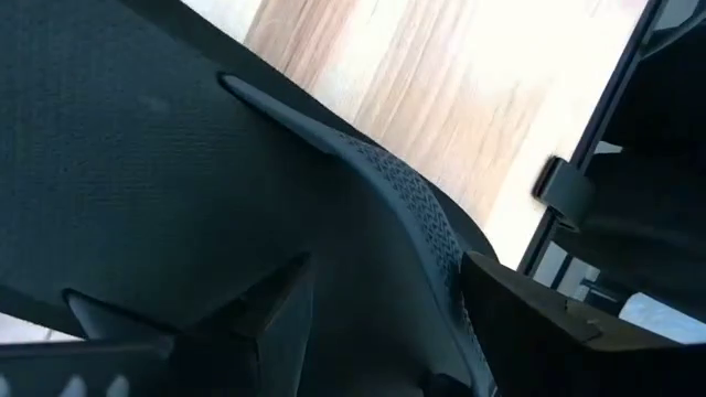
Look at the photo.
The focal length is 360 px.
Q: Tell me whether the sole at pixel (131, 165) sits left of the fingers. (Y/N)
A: Y
